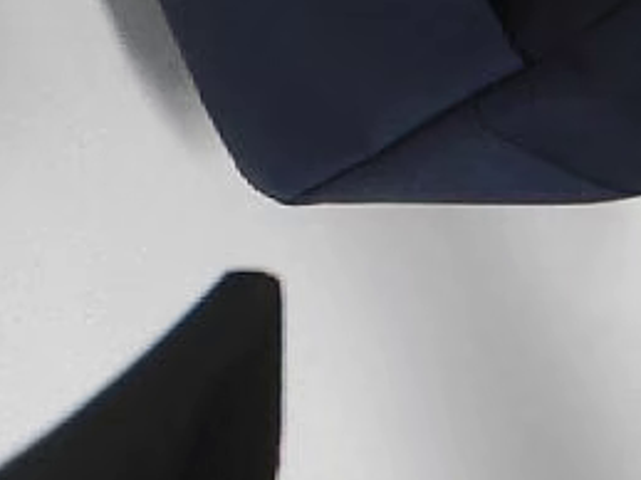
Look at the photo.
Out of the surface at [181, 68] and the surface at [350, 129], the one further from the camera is the surface at [181, 68].
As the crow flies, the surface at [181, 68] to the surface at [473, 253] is 4.6 inches.
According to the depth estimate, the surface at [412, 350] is 16.0 inches from the camera.
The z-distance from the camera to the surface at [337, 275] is 15.7 inches.
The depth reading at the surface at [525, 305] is 16.5 inches.
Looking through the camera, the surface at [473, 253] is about 16.3 inches away.
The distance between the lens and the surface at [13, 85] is 14.5 inches.
